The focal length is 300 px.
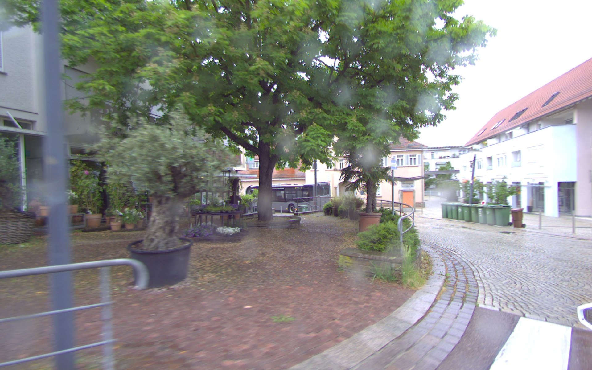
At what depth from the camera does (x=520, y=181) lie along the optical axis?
3059 centimetres

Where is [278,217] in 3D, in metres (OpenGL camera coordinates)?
(-0.65, -0.98, -10.13)

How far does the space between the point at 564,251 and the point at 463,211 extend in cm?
1087

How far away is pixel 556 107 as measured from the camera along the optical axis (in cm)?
2646

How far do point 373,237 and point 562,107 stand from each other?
30.9 m

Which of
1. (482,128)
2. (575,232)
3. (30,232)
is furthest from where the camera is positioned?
(482,128)

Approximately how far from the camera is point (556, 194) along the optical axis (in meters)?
30.9

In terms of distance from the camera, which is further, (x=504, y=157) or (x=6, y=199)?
(x=504, y=157)

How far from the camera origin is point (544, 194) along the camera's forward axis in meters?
26.3

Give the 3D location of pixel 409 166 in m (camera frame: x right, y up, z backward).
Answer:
(14.16, 2.54, -38.46)

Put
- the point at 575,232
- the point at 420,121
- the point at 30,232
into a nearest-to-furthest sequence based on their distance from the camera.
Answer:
the point at 30,232 → the point at 420,121 → the point at 575,232

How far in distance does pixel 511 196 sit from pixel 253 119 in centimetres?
3564

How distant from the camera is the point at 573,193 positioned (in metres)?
25.2

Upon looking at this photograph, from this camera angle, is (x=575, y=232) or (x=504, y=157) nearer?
(x=575, y=232)

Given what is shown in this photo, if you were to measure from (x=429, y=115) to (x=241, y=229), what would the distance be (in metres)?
5.92

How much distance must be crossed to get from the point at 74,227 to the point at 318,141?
21.2 ft

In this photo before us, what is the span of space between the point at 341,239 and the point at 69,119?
32.2 feet

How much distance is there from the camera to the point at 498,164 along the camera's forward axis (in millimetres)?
36422

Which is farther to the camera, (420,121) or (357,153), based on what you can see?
(357,153)

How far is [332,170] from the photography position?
132 ft

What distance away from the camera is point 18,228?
6.18 m

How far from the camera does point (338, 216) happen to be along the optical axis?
14.4 meters

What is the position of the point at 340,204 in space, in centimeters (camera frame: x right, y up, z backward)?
(212, -85, -1512)
